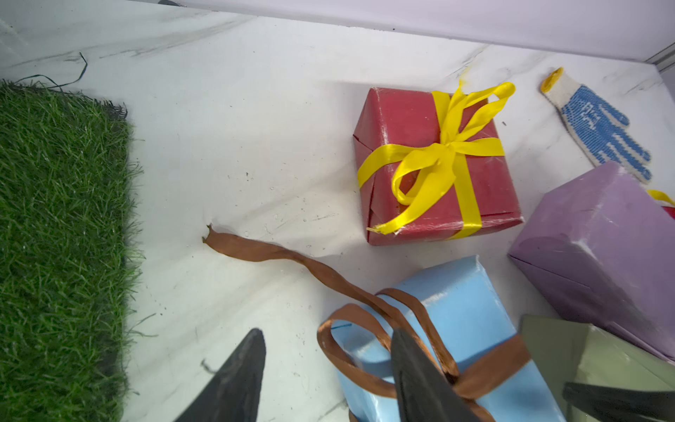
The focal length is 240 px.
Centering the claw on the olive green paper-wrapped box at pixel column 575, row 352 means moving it 0.217 meters right and 0.115 meters down.
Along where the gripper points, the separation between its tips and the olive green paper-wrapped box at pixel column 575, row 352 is 0.072 meters.
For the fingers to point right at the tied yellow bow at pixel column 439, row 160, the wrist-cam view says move up.
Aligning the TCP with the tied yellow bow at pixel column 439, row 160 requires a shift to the right.
